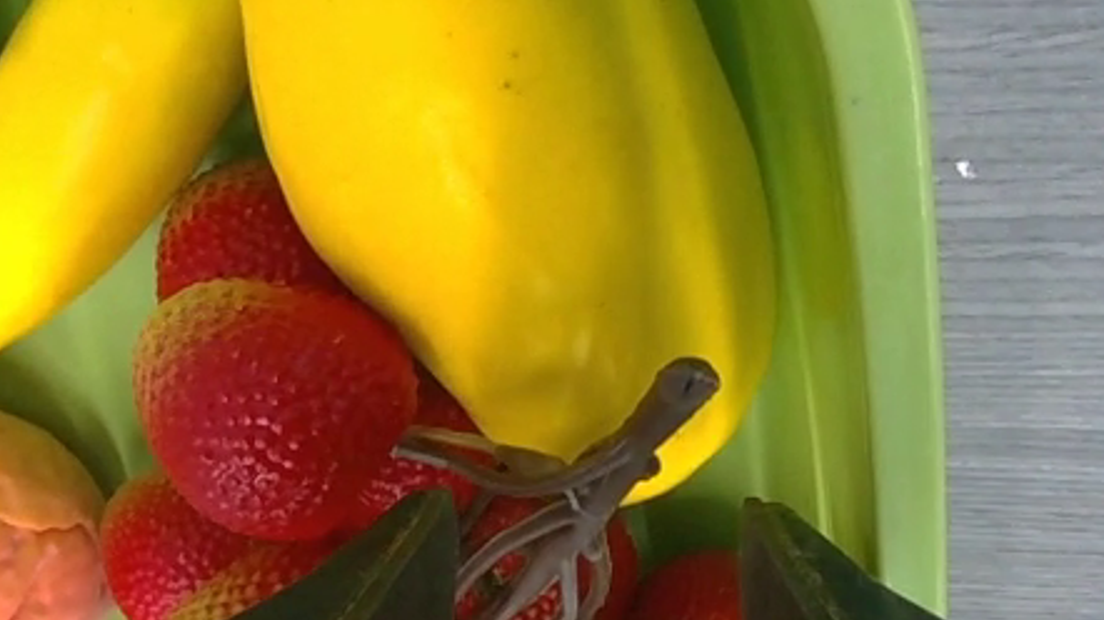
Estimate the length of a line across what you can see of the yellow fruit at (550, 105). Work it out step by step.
Actual span ≈ 6.1 cm
Opposite edges: (293, 211), (707, 42)
Apparent span = sqrt((707 - 293)^2 + (211 - 42)^2) = 447 px
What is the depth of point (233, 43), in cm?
15.6
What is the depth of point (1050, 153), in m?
0.183
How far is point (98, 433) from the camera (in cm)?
23.0
